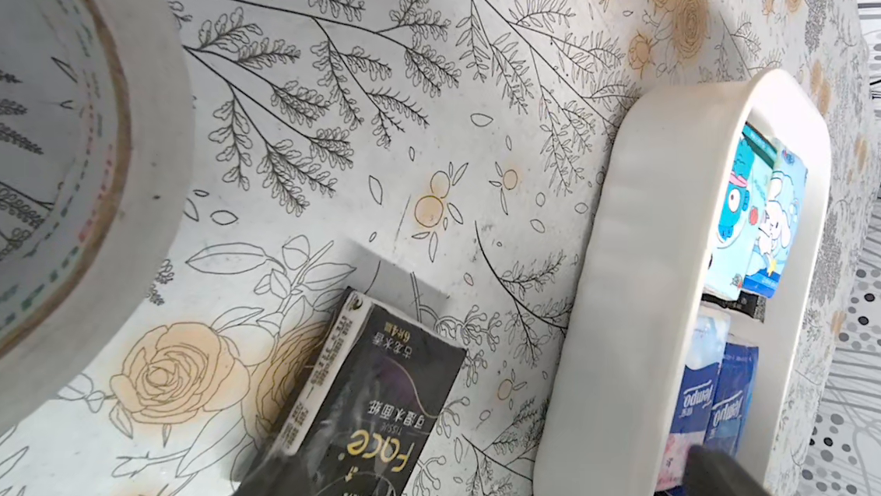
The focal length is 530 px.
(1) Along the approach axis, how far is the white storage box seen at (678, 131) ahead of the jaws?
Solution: 0.155 metres
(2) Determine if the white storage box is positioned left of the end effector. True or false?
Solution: False
